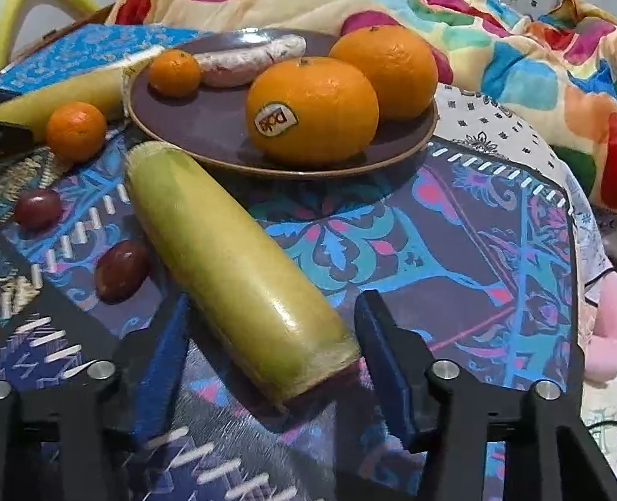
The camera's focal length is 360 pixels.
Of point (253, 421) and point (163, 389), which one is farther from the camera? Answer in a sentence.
Out of point (163, 389) and point (253, 421), the one further from the camera is point (253, 421).

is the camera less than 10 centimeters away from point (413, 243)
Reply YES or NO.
NO.

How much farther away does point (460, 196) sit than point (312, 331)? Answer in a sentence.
The depth offset of point (460, 196) relative to point (312, 331) is 7.9 centimeters.

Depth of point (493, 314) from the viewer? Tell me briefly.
Point (493, 314) lies at roughly 14.3 centimeters from the camera.

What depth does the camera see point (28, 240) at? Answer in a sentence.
In this image, the depth of point (28, 240) is roughly 13.7 centimeters.

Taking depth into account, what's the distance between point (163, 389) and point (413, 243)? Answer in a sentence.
Measured point to point, point (163, 389) and point (413, 243) are 12.3 centimeters apart.

